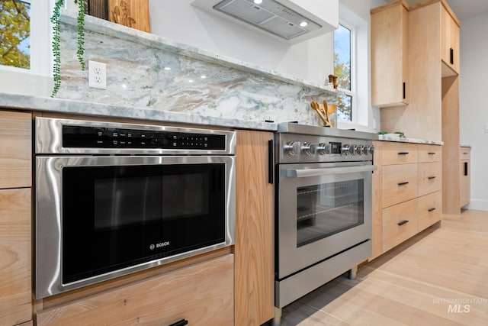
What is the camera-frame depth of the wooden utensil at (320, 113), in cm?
234.6
